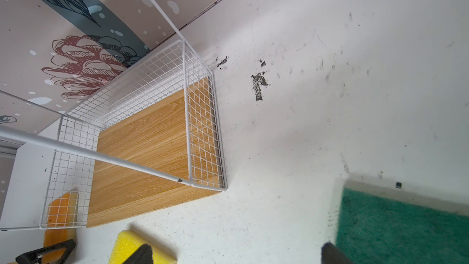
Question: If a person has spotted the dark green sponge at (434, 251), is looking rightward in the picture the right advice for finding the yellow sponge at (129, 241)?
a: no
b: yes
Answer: a

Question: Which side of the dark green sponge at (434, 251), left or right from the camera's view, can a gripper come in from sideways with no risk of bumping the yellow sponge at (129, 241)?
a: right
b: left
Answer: a

